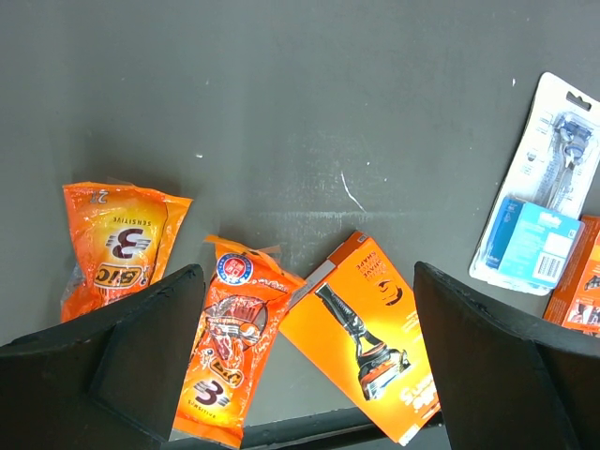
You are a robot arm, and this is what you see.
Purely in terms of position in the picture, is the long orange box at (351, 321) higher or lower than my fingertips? Lower.
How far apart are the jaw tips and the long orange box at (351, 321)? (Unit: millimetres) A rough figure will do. 158 millimetres.
